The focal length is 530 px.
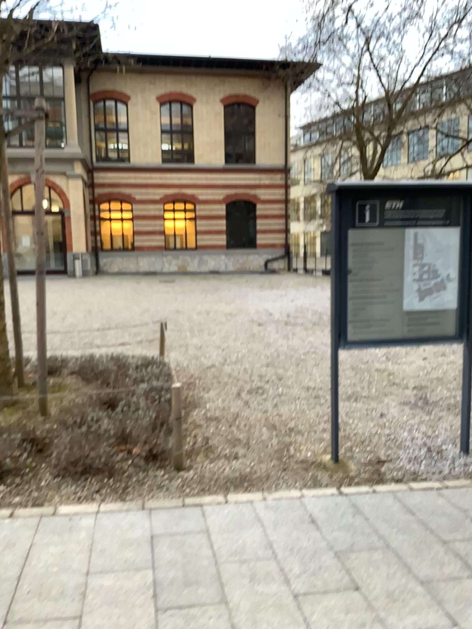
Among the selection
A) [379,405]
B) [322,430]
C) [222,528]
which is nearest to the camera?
[222,528]

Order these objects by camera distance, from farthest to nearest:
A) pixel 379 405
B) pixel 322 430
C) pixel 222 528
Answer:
pixel 379 405, pixel 322 430, pixel 222 528

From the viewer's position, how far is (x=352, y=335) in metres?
3.78

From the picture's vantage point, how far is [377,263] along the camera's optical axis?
3.79 metres

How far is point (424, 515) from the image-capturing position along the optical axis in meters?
3.10

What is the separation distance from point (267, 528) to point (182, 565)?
0.56 m

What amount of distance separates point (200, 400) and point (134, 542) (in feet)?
7.42

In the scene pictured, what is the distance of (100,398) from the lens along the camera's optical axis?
4.66 meters

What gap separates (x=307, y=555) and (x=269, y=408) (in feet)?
7.23

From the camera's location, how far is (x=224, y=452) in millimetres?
3929

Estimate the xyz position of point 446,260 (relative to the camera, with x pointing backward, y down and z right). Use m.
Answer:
(-3.85, -0.39, 1.52)

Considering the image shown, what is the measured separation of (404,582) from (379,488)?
1.06 metres

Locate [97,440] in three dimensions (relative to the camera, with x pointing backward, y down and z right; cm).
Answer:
(-389, 91, -100)

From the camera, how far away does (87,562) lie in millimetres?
2544

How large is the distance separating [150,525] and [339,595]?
1.08 meters

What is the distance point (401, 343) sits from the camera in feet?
12.8

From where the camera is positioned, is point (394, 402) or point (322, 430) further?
point (394, 402)

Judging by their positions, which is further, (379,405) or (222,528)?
(379,405)

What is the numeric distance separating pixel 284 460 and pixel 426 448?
1126 millimetres

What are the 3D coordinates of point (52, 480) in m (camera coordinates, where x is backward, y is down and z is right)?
(-3.44, 1.07, -1.18)

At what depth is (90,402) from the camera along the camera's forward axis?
458 cm

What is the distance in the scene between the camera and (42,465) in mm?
3602
